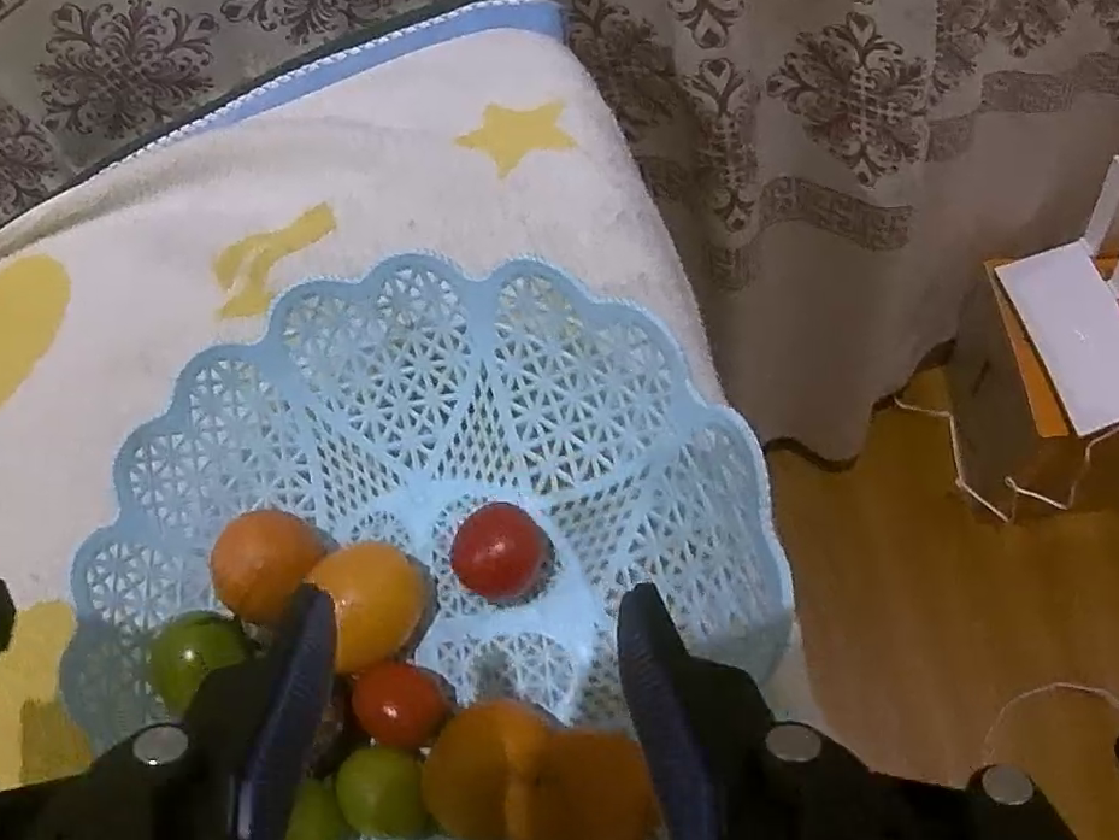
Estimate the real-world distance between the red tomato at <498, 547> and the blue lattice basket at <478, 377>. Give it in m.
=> 0.058
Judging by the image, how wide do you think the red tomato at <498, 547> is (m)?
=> 0.031
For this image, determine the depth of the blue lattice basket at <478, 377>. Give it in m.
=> 0.243
